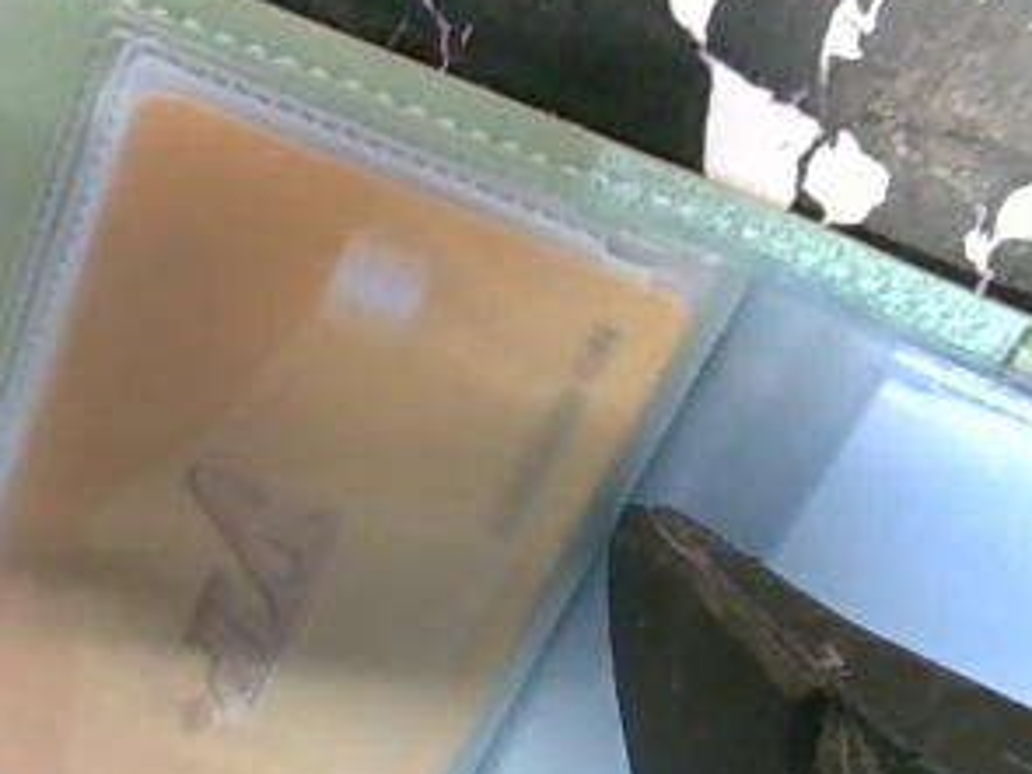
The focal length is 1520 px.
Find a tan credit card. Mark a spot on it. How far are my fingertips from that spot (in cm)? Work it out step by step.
Where the fingertips would meet: at (230, 543), depth ≈ 14.9 cm
Tan credit card: at (355, 372), depth ≈ 15.0 cm
Forward = object depth - fingertip depth = 15.0 - 14.9 = 0.1 cm
Right of the fingertips ≈ 1.2 cm
Down from the fingertips ≈ -1.7 cm
Straight-line distance = √(forward² + right² + down²) = √(0.1² + 1.2² + (-1.7)²) = 2.1 cm
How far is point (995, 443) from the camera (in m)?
0.146
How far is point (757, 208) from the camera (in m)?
0.139
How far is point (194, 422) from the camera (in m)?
0.155
